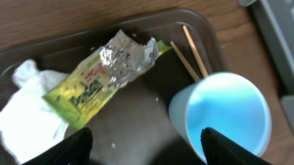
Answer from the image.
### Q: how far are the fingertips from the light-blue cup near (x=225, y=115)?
108 millimetres

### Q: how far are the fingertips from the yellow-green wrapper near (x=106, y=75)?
106 millimetres

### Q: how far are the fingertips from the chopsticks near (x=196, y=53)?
154 millimetres

